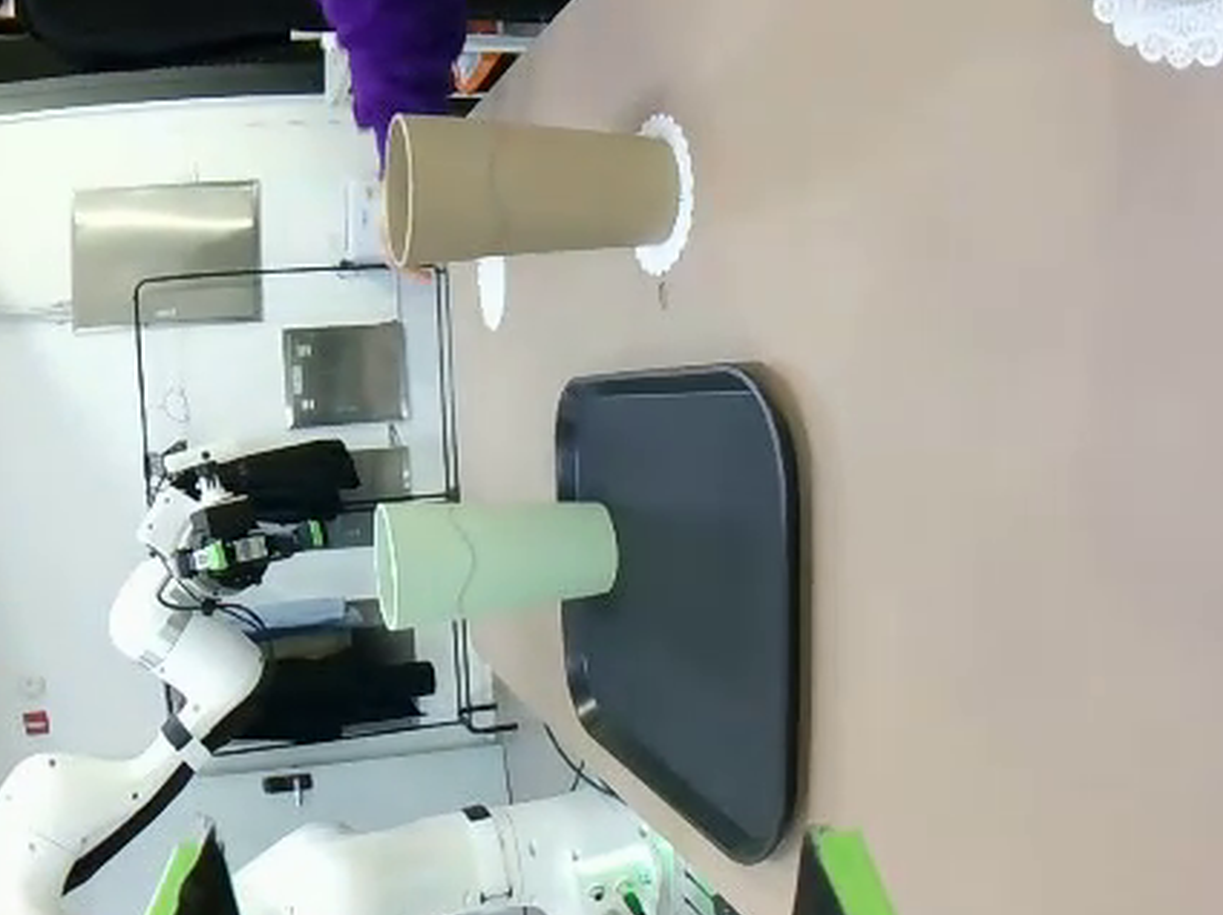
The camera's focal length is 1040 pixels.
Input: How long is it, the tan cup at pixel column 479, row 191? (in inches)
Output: Judging from the image, the tan cup at pixel column 479, row 191 is about 6.5 inches long.
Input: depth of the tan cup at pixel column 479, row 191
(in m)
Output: From where the picture was taken, the tan cup at pixel column 479, row 191 is about 0.533 metres away.
